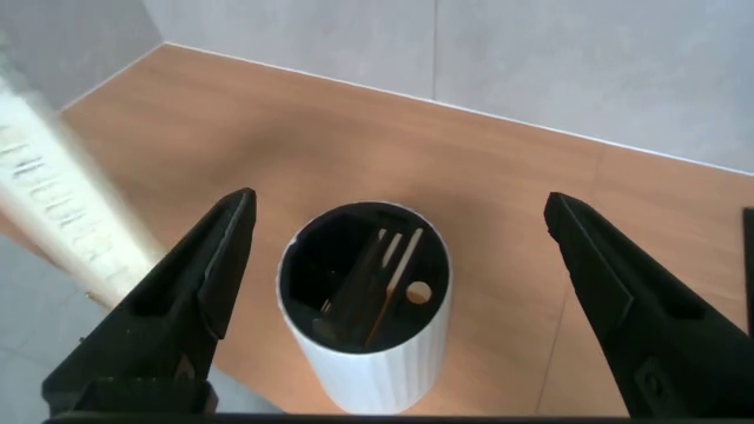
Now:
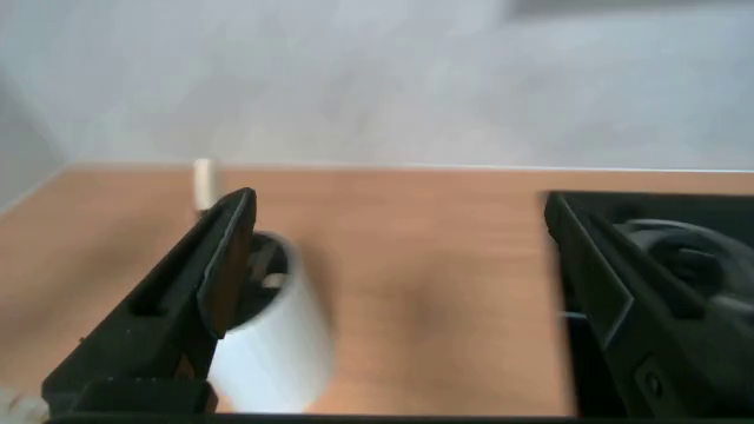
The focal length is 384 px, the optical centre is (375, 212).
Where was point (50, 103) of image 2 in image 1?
out of view
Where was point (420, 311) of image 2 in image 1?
[571, 337]
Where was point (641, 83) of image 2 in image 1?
out of view
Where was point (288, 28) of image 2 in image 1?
out of view
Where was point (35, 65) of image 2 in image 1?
out of view
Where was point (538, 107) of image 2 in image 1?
out of view
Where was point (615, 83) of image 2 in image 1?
out of view
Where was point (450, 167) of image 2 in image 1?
[640, 145]
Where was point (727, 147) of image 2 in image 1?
out of view
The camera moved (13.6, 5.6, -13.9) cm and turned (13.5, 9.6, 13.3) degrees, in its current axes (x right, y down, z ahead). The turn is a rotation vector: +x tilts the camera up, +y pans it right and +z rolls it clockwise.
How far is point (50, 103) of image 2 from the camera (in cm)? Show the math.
In image 1: out of view, so can't triangulate
Estimated depth: about 97.0 cm
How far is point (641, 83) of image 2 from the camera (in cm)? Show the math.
In image 1: out of view, so can't triangulate
Estimated depth: about 63.2 cm
